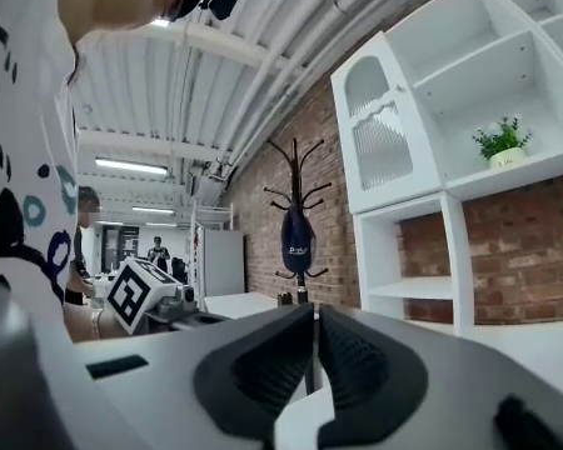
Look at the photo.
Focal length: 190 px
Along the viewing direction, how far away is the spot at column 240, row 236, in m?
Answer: Measured from the camera, the spot at column 240, row 236 is 2.592 m away.
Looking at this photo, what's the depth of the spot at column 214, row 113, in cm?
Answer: The z-distance from the camera to the spot at column 214, row 113 is 226.6 cm.
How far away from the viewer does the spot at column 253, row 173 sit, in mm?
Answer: The spot at column 253, row 173 appears at a camera distance of 2568 mm.
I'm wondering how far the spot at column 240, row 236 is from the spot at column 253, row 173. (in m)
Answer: Measured point to point, the spot at column 253, row 173 and the spot at column 240, row 236 are 0.887 m apart.
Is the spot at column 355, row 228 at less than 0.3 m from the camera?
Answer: No
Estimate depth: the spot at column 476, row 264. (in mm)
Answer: The spot at column 476, row 264 appears at a camera distance of 443 mm.
